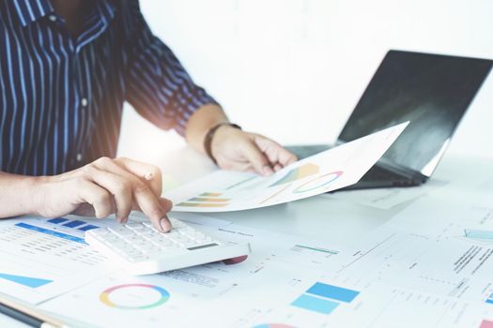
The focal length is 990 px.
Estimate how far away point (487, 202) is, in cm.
116.3
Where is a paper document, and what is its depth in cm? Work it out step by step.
Pixel: (285, 179)
Edge pixels: (173, 207), (404, 128)
Span in the image = sqrt((404 - 173)^2 + (207 - 128)^2) = 244 px
Real span: about 26.5 cm
Distance from the camera = focal length * real span / span in the image = 990 * 26.5 / 244 = 107.5 cm
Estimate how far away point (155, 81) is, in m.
1.48
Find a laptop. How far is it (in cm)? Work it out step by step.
Pixel: (416, 104)
Edge pixels: (345, 188), (485, 59)
Span in the image = sqrt((485 - 345)^2 + (188 - 59)^2) = 190 px
Real span: about 24.6 cm
Distance from the camera = focal length * real span / span in the image = 990 * 24.6 / 190 = 128.2 cm
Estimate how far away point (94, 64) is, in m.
1.36
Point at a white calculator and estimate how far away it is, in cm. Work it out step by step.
Pixel: (161, 246)
Edge pixels: (85, 241), (249, 252)
Span in the image = sqrt((249 - 85)^2 + (252 - 241)^2) = 164 px
Real span: about 15.4 cm
Distance from the camera = focal length * real span / span in the image = 990 * 15.4 / 164 = 93.0 cm
